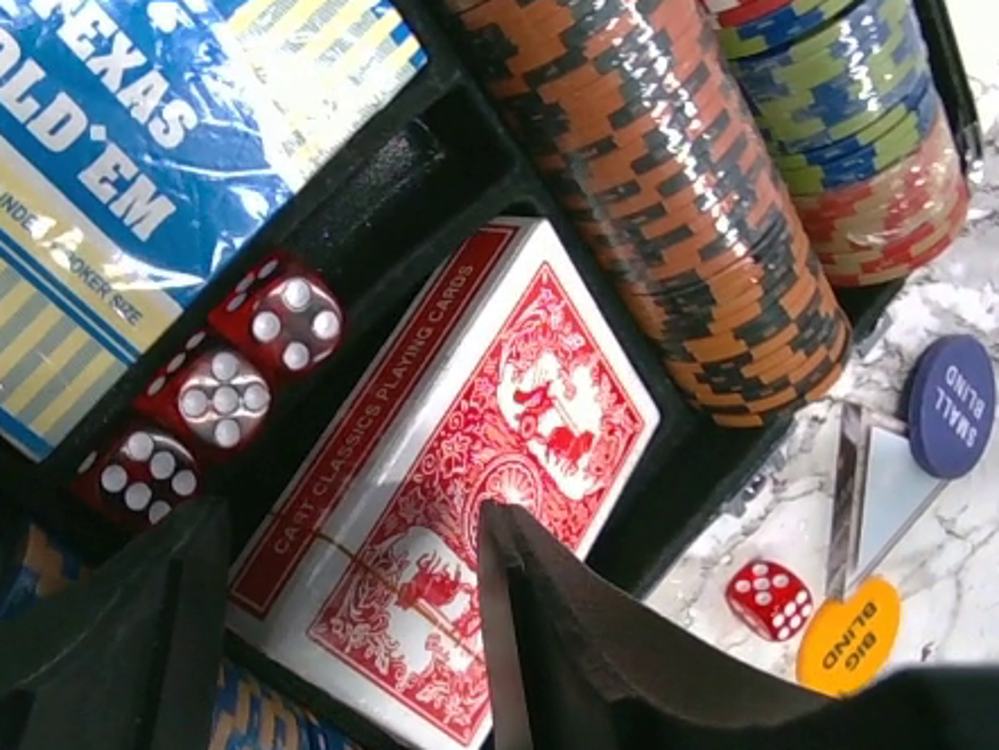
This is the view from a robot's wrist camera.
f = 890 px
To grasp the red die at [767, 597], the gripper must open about 0.024 m.
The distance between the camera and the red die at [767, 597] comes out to 0.261 m.
